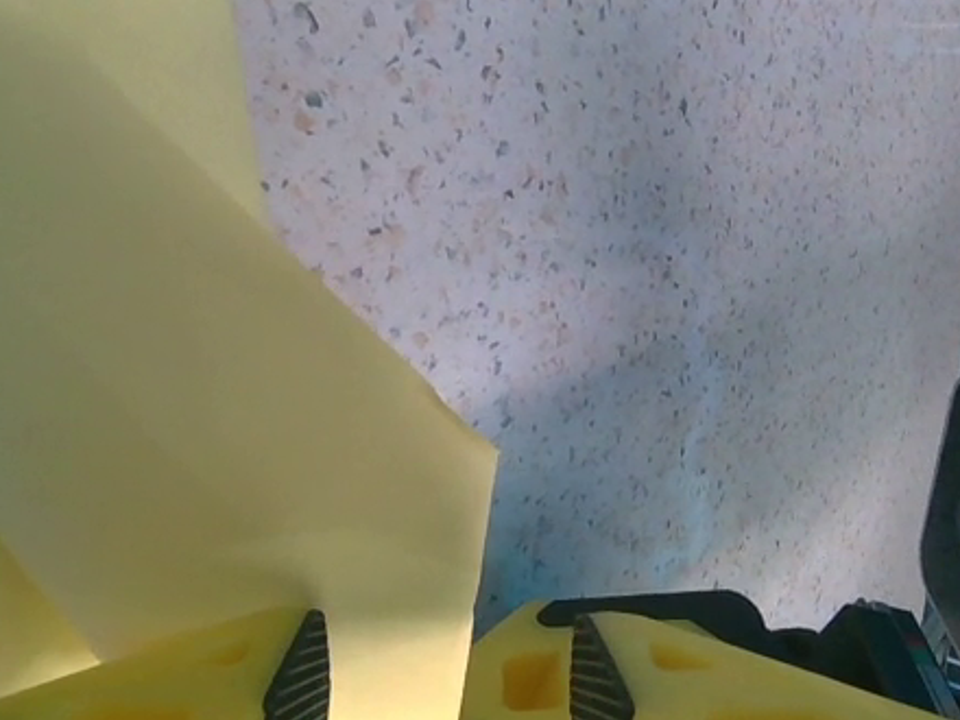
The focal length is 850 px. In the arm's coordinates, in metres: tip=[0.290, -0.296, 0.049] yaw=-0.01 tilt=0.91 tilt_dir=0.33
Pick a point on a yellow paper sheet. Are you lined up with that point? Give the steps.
Yellow paper sheet: at (188, 439)
Spot straight below the gripper: (346, 602)
Gap right in the image ~ -0.014 m
Gap up in the image ~ 0.023 m
Image right, in the arm's axes = (cos(yaw), sin(yaw)) = (cos(-0.01), sin(-0.01)) = (1.000, -0.010)
Image up, in the arm's axes = (-sin(yaw), cos(yaw)) = (0.010, 1.000)
Move = gap right * image right + gap up * image up = -0.014 * (1.000, -0.010) + 0.023 * (0.010, 1.000) = (-0.014, 0.023) m
Target = tip + move = (0.290, -0.296) + (-0.014, 0.023) = (0.276, -0.273) m
Length of the move = sqrt((-0.014)**2 + 0.023**2) = 0.027 m
Lined up (within 0.02 m)? 0.027 >= 0.02, so no
